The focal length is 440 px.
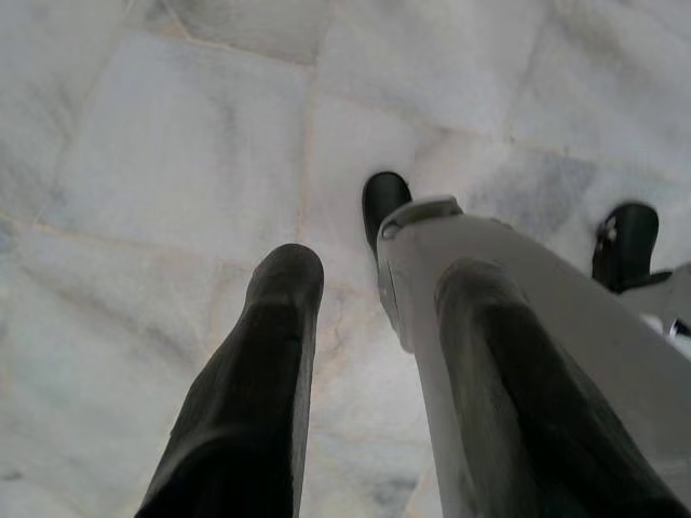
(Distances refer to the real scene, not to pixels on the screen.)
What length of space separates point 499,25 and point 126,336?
0.68 metres

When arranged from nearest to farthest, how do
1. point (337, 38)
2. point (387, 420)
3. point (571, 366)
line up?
1. point (571, 366)
2. point (337, 38)
3. point (387, 420)

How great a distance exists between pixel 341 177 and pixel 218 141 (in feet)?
0.57

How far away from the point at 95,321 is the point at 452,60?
63.1cm

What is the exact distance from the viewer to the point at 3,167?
1.994ft

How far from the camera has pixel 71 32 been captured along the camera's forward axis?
1.873 ft

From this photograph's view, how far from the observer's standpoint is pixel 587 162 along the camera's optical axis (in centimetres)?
60.4

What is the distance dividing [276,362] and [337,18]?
1.967 feet

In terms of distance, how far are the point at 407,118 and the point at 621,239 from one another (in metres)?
0.33

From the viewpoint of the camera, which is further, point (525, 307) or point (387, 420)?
point (387, 420)

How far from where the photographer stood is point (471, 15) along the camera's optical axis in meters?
0.57

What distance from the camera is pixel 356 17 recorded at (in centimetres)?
56.5

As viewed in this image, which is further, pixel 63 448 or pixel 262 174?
pixel 63 448

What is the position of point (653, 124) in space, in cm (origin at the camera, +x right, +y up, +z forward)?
(41.5, 18.4, 59.4)

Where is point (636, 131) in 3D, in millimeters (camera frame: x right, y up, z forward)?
(392, 176, 596)

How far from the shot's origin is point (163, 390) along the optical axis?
67.5 cm

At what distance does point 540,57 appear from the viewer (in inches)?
22.76

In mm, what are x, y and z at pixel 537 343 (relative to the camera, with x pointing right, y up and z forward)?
(29, -13, 68)

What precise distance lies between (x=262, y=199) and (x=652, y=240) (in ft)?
1.77

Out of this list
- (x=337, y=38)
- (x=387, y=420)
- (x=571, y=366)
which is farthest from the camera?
(x=387, y=420)

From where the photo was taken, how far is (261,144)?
597 mm

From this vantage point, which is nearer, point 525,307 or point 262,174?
point 525,307

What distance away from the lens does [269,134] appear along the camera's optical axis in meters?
0.59
